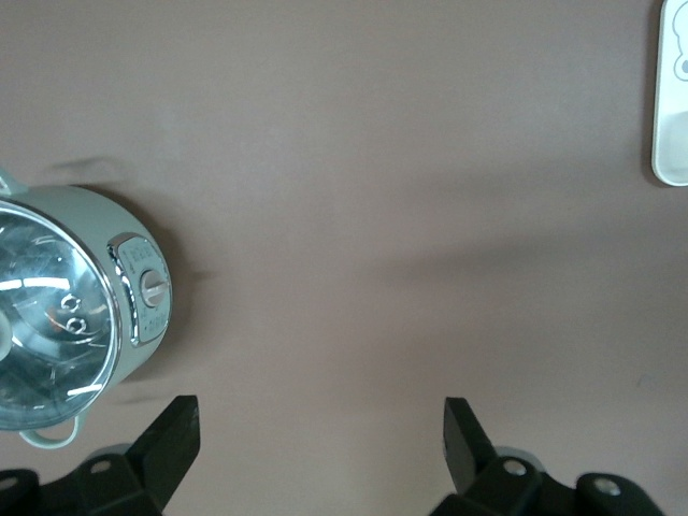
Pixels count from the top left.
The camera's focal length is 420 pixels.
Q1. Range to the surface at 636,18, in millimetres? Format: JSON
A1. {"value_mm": 458}

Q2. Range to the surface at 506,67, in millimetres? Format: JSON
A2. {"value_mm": 470}

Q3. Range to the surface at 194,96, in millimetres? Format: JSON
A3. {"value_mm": 483}

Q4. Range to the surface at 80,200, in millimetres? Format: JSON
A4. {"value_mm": 440}

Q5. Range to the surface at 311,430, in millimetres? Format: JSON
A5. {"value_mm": 575}

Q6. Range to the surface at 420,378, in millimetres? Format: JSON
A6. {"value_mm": 555}

